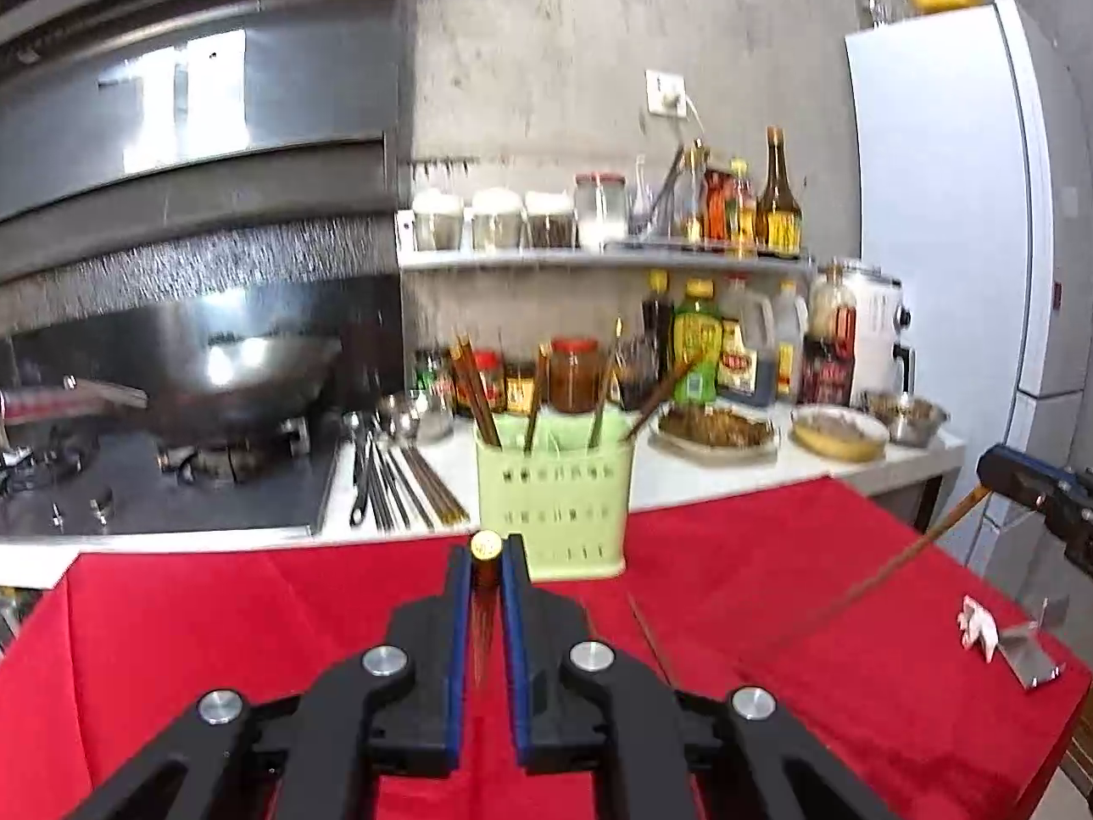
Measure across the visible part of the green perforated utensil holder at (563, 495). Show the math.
Real span ≈ 15.9 cm
Edge pixels: (552, 413), (561, 579)
Apparent span = √((561 - 552)² + (579 - 413)²) = 166 px
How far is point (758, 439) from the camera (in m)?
0.709
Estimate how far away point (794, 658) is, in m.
0.335
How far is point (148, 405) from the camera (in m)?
0.520
